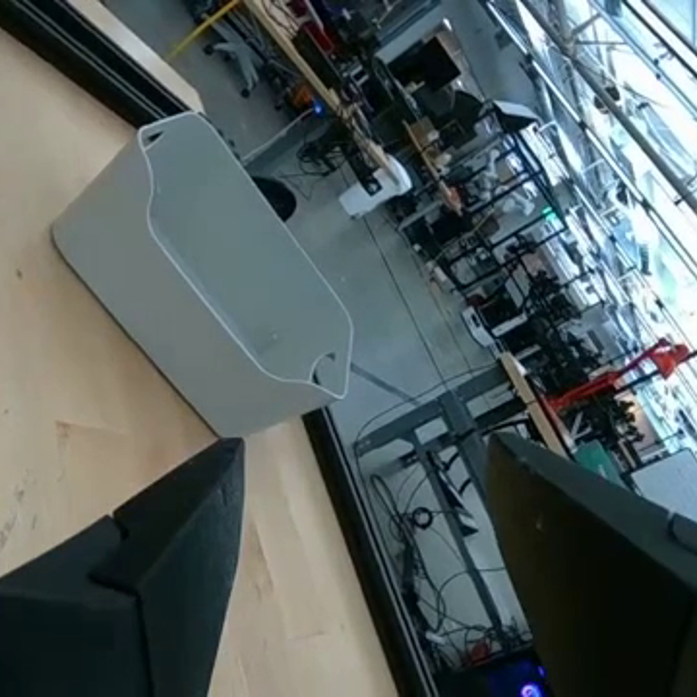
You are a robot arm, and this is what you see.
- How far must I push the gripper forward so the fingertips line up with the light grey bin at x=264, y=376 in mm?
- about 245 millimetres
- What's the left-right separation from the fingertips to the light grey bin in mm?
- 35 millimetres to the left
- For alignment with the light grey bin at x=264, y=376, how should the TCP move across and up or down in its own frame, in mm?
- 35 millimetres to the left, 88 millimetres down
